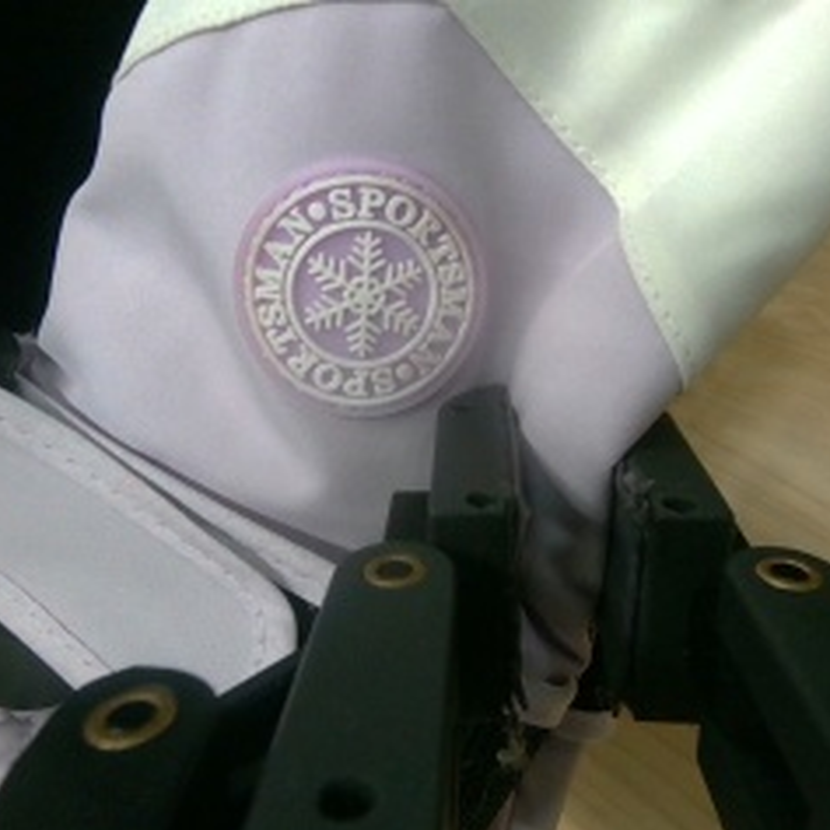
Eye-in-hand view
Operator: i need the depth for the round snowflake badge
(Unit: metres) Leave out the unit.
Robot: 0.091
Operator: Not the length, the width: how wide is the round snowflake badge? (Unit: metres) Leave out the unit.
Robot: 0.028
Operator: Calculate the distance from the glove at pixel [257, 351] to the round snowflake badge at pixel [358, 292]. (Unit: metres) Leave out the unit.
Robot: 0.015
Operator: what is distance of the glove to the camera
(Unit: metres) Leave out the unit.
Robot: 0.094
